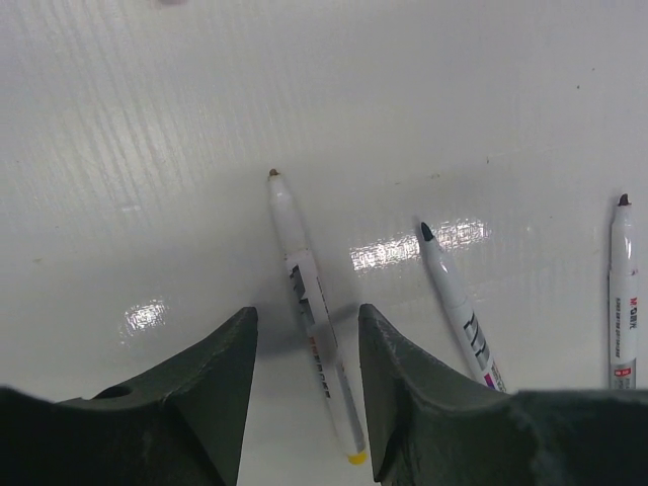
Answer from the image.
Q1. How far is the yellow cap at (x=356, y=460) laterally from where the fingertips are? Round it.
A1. That's 2 cm right.

